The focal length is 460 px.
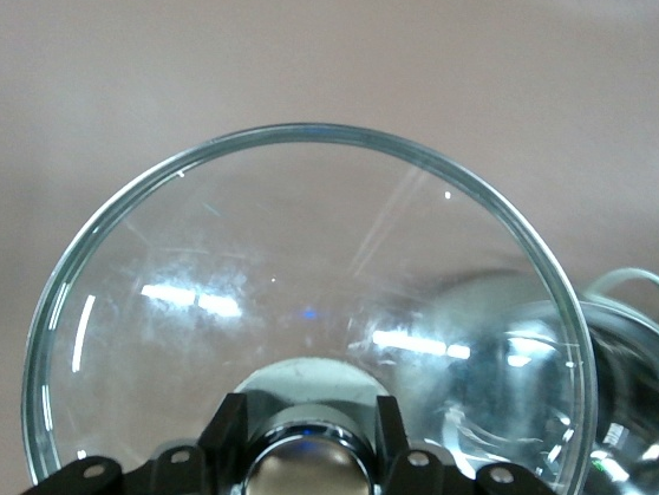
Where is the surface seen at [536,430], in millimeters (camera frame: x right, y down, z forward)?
(101, 89, 217)

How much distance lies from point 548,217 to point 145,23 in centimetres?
45.9

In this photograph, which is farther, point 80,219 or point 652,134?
point 80,219

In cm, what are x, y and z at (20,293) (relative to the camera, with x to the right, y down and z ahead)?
(-34.6, 5.2, 51.5)

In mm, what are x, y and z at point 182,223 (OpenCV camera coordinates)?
(-67, -11, 212)

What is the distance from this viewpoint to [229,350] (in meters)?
0.22

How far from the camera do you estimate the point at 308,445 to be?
0.13m

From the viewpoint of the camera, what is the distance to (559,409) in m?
0.21

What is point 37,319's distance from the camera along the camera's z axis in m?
0.19

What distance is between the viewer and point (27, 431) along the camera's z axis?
0.19m

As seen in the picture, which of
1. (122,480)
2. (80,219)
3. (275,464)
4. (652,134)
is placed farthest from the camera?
(80,219)

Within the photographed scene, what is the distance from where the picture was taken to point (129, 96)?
485 mm

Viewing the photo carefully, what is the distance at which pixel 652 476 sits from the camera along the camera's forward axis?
0.37 m

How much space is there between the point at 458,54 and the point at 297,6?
169mm

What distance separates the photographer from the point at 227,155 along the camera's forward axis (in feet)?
0.70

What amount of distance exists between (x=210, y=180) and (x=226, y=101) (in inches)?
11.73

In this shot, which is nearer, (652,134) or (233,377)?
(233,377)

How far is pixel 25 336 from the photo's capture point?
1.705 feet

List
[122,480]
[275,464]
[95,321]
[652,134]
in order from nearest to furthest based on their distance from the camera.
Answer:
[122,480] < [275,464] < [95,321] < [652,134]

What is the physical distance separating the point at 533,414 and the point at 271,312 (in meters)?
0.14

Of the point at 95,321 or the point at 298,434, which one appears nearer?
the point at 298,434

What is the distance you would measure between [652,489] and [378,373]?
1.069 ft

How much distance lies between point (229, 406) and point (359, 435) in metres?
0.04
